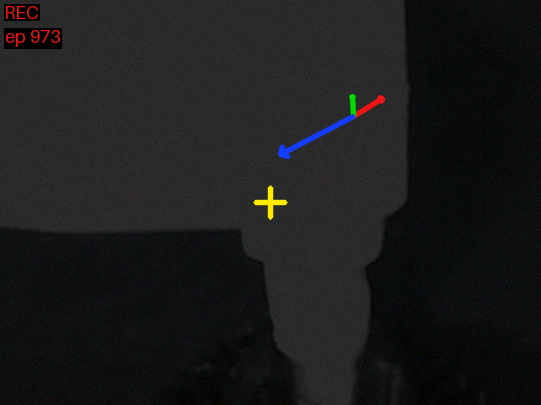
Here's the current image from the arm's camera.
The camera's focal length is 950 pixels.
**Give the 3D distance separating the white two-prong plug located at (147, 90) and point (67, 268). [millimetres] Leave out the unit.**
38

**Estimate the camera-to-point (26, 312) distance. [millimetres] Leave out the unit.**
132

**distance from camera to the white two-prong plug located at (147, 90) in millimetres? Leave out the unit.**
100

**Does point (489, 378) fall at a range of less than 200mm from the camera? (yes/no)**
yes

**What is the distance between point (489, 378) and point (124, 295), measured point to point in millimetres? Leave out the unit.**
50

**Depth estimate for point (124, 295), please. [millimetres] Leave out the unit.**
129

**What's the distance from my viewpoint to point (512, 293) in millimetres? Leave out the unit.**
122

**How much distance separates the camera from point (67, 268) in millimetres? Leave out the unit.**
129

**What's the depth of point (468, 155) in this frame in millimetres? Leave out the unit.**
118

